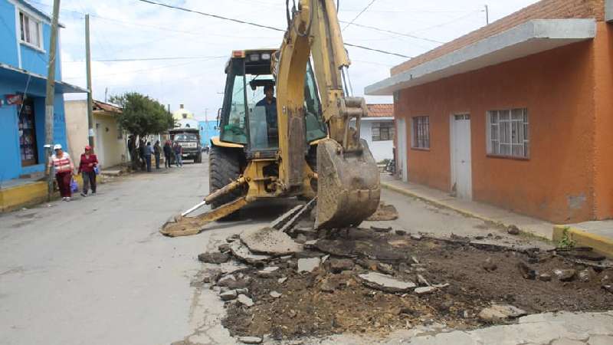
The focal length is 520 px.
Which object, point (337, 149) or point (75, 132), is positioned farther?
point (75, 132)

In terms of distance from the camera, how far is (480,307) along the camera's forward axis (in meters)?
4.71

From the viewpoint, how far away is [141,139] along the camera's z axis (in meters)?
29.2

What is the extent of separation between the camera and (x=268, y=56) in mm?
9641

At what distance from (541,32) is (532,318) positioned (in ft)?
14.9

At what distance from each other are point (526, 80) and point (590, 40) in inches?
61.7

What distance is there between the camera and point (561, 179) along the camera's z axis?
838cm

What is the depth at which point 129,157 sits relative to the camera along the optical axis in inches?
1419

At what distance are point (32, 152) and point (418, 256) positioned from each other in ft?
58.8

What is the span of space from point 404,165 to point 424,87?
3.04m

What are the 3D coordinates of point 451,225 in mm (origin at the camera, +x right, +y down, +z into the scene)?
(2567, 928, 9141)

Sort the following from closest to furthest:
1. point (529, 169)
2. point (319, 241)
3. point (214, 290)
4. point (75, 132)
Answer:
point (214, 290)
point (319, 241)
point (529, 169)
point (75, 132)

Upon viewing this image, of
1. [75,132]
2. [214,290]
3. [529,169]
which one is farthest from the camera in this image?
[75,132]

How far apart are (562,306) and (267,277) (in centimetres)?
297

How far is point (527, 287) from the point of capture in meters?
5.17

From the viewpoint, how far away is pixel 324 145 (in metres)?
5.96

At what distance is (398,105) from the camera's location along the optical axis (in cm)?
1684

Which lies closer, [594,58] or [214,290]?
[214,290]

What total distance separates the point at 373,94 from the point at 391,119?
1254 cm

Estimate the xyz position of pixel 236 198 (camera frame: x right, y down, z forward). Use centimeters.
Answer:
(-130, 49, 957)

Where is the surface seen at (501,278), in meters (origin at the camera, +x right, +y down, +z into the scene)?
(2.04, 1.11, 5.40)

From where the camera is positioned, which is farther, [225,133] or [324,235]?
[225,133]

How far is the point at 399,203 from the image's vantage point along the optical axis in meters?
12.2
